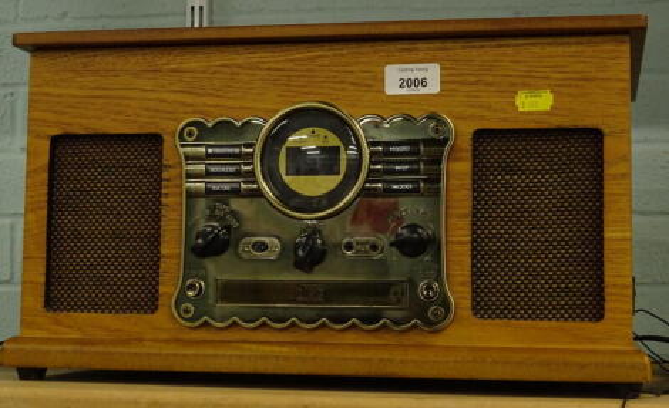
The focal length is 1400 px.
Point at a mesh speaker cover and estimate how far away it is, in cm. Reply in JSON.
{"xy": [537, 225], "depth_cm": 101.7}
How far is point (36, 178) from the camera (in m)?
1.07
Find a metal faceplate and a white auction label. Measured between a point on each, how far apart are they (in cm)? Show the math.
Metal faceplate: at (346, 233), depth ≈ 102.7 cm
White auction label: at (412, 78), depth ≈ 102.7 cm
Gap across the image ≈ 12.4 cm
Depth gap = 102.7 - 102.7 = 0.0 cm
Distance = sqrt(gap across the image^2 + depth gap^2) = sqrt(12.4^2 + 0.0^2) = 12.4 cm
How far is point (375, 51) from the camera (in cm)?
103.7
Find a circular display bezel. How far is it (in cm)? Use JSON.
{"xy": [335, 192], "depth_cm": 103.0}
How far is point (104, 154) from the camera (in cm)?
107.2
